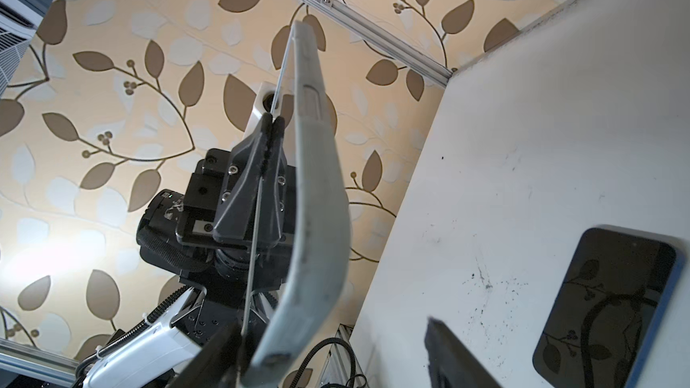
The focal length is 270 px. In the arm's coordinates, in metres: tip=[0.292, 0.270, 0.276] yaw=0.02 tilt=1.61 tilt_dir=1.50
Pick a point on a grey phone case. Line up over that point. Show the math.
Grey phone case: pixel (313, 198)
Where the gripper would land: below the picture
Gap right in the picture ~ 0.051 m
Gap up in the picture ~ -0.018 m (measured in the arm's xy plane; from this camera angle, the point appears above the landing spot)
Picture right, in the arm's axes = (cos(yaw), sin(yaw)) = (cos(0.02), sin(0.02)) = (1.000, 0.020)
Picture up, in the arm's axes = (-sin(yaw), cos(yaw)) = (-0.020, 1.000)
Move = gap right * picture right + gap up * picture up = 0.051 * (1.000, 0.020) + (-0.018) * (-0.020, 1.000) = (0.051, -0.017) m
New position = tip + move = (0.292, 0.270) + (0.051, -0.017) = (0.343, 0.253) m
Length of the move = sqrt(0.051**2 + (-0.017)**2) = 0.054 m
Lined up before moving (within 0.02 m)? 0.054 >= 0.02, so no
